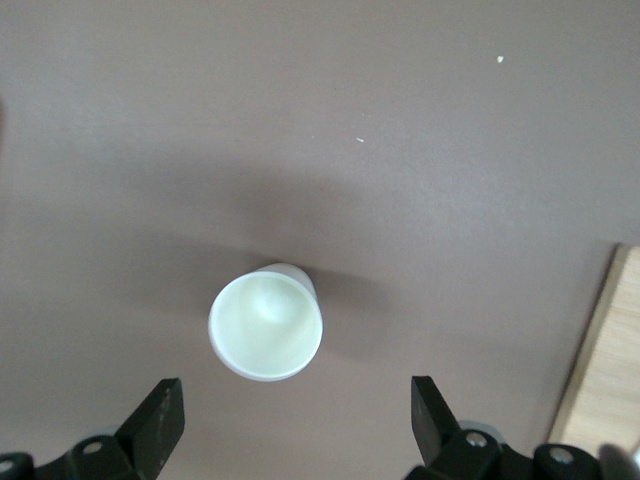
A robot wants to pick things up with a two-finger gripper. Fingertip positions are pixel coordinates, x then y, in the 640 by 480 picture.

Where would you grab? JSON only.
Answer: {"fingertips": [[220, 282], [323, 347]]}

